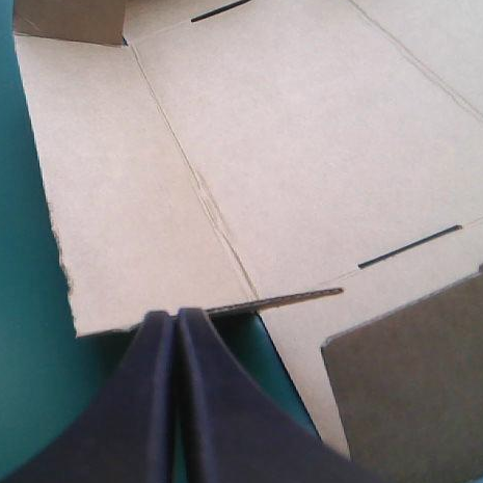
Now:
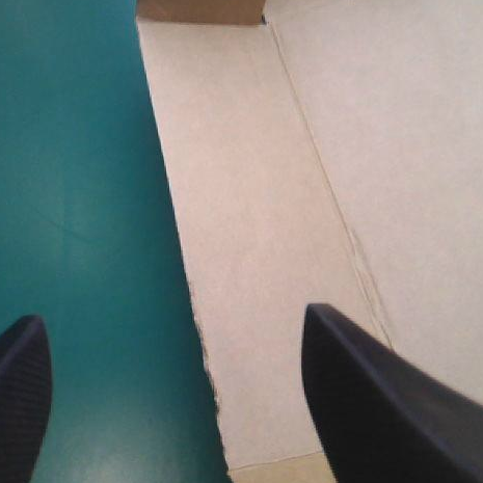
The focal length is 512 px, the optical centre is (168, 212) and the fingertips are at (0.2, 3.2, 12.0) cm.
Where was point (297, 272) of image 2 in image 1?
[149, 198]
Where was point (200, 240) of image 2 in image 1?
[61, 174]
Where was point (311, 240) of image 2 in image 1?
[161, 177]
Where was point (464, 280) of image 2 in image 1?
[286, 192]
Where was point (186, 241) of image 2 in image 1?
[47, 174]
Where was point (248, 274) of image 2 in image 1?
[104, 198]
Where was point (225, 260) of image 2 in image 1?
[83, 188]
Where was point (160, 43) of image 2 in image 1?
[33, 49]
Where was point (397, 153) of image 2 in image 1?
[230, 116]
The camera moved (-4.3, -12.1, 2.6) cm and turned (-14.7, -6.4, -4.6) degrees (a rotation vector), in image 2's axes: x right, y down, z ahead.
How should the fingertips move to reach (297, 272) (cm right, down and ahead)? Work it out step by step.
In image 1: (149, 198)
Lens distortion: small
Corrected for the turn = (149, 198) rotated by (14.7, 6.4, 4.6) degrees = (214, 63)
Disparity in y = 63 − 272 = -209 px
Pixels from centre = 63 − 212 = -149 px
Depth = (focal length × move down − pixels from centre × move ahead) ÷ disparity = (512 × (-12.1) − (-149) × 2.6) ÷ (-209) = (-6195.2 − (-387.4)) ÷ (-209) = -5807.8 ÷ (-209) = 27.8 cm
Right of the camera = (x − centre x) × depth ÷ focal length = (297 − 168) × 27.8 ÷ 512 = 7.0 cm
Down from the camera = (y − centre y) × depth ÷ focal length = (272 − 212) × 27.8 ÷ 512 = 3.3 cm
From the fingertips = (right, down, depth) − fingertips = (7.0, 3.3, 27.8) − (0.2, 3.2, 12.0) = (6.8, 0.1, 15.8) cm
Between the fingers? no
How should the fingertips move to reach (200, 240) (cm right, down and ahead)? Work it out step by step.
In image 1: (61, 174)
Lens distortion: small
Corrected for the turn = (61, 174) rotated by (14.7, 6.4, 4.6) degrees = (124, 31)
Disparity in y = 31 − 240 = -209 px
Pixels from centre = 31 − 212 = -181 px
Depth = (focal length × move down − pixels from centre × move ahead) ÷ disparity = (512 × (-12.1) − (-181) × 2.6) ÷ (-209) = (-6195.2 − (-470.6)) ÷ (-209) = -5724.6 ÷ (-209) = 27.4 cm
Right of the camera = (x − centre x) × depth ÷ focal length = (200 − 168) × 27.4 ÷ 512 = 1.7 cm
Down from the camera = (y − centre y) × depth ÷ focal length = (240 − 212) × 27.4 ÷ 512 = 1.5 cm
From the fingertips = (right, down, depth) − fingertips = (1.7, 1.5, 27.4) − (0.2, 3.2, 12.0) = (1.5, -1.7, 15.4) cm
Between the fingers? no
